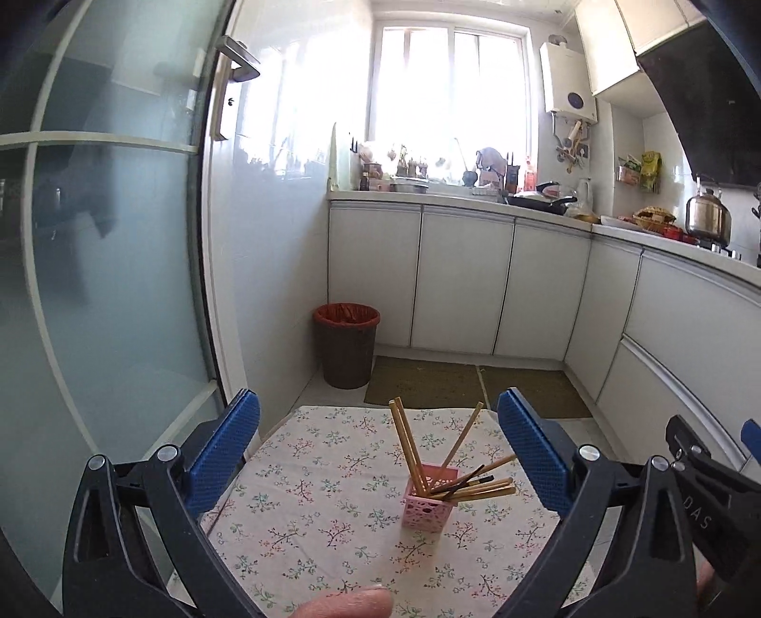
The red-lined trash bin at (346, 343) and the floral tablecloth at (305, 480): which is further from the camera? The red-lined trash bin.
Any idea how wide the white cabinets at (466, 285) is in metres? 0.39 m.
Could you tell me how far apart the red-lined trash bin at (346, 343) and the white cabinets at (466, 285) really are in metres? 0.57 m.
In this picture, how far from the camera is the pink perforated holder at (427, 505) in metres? 0.35 m.
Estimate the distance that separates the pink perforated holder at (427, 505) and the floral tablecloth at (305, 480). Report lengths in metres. 0.23 m.
